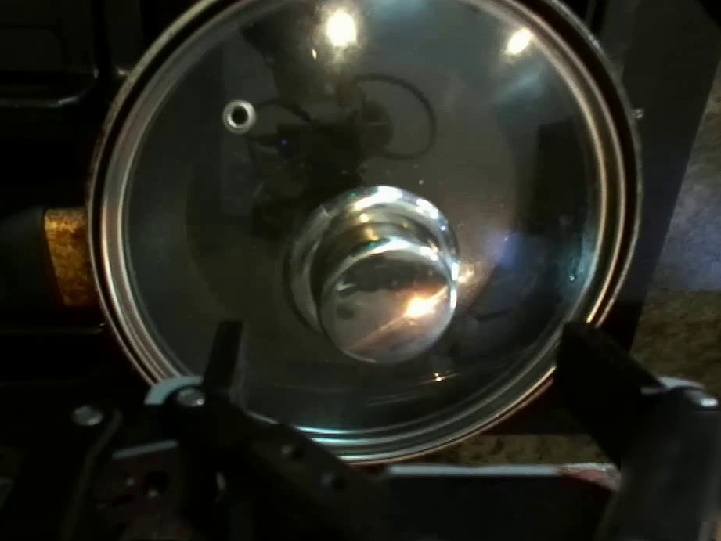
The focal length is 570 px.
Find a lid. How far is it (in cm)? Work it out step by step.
Pixel: (268, 228)
Edge pixels: (101, 230), (630, 230)
Size in pixels = 630 - 101 = 529 px
Real size ≈ 19.5 cm
Distance from the camera = focal length · real size / size in pixels = 570 · 19.5 / 529 = 21.0 cm
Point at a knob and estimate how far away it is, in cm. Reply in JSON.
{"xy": [372, 257], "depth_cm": 18.3}
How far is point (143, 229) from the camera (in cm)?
21.4
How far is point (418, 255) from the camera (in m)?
0.185
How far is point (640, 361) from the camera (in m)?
0.371
